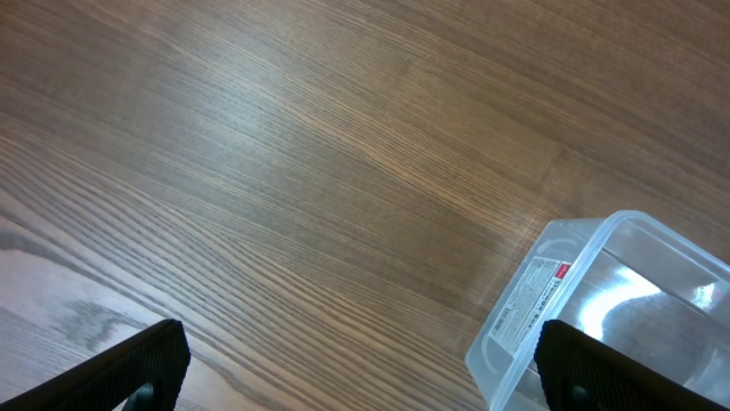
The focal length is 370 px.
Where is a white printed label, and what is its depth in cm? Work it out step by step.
Location: (545, 272)
Edge pixels: (499, 345), (554, 259)
Size in the image = √((554 − 499)² + (345 − 259)²) = 102 px
True size ≈ 8.0 cm
Depth = focal length × true size / size in the image = 370 × 8.0 / 102 = 29.0 cm
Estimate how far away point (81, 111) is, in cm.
33.3
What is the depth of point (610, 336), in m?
0.353
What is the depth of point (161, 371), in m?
0.084
